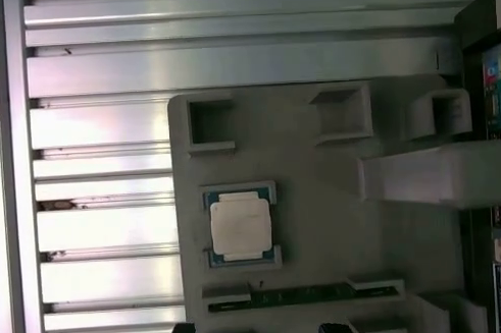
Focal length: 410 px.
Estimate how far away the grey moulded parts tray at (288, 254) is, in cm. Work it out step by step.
Physical span ≈ 21.3 cm
Edge pixels: (179, 232), (453, 211)
Apparent span = √((453 − 179)² + (232 − 211)²) = 275 px
Distance = focal length × physical span / apparent span = 410 × 21.3 / 275 = 31.8 cm
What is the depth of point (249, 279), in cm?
30.8
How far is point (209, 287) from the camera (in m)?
0.306
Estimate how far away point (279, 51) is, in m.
0.313
